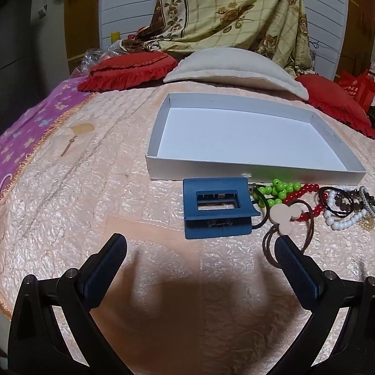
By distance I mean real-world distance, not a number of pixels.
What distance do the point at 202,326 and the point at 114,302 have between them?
0.234 ft

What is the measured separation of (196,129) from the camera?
27.5 centimetres

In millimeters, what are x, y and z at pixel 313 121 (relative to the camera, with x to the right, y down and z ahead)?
(290, -156, 318)

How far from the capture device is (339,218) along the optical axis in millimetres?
162

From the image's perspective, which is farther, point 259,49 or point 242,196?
point 259,49

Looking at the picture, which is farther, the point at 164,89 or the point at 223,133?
the point at 164,89

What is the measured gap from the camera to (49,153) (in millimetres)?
247

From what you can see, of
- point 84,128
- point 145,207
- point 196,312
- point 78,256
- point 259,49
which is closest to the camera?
point 196,312

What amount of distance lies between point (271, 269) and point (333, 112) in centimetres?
57.6

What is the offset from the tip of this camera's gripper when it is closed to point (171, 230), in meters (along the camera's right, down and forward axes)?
(-0.024, 0.003, 0.031)

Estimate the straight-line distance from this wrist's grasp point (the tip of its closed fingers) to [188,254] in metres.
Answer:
0.027

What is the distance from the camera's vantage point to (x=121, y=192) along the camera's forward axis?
188mm

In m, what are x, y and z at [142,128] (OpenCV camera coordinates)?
(-0.074, -0.095, 0.272)

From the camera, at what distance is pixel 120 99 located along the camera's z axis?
38.4 centimetres

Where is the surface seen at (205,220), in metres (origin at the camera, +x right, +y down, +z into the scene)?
(0.016, 0.029, 0.154)

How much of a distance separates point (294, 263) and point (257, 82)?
0.497 m

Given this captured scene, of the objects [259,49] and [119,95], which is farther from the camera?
[259,49]

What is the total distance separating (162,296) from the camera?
4.70 inches

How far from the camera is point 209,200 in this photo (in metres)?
0.172

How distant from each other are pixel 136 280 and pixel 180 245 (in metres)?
0.049

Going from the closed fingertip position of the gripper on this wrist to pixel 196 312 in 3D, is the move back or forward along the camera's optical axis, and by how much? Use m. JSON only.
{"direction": "back", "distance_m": 0.019}

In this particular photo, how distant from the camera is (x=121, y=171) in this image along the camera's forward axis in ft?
0.688

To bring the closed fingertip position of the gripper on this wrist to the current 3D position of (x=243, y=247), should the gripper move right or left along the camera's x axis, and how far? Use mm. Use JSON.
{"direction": "right", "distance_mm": 40}

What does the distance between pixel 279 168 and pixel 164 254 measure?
0.482 ft

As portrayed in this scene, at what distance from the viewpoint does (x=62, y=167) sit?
0.219 m

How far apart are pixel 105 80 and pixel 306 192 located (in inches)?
22.71

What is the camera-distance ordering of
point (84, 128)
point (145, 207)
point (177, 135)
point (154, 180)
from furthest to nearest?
point (84, 128) > point (177, 135) > point (154, 180) > point (145, 207)
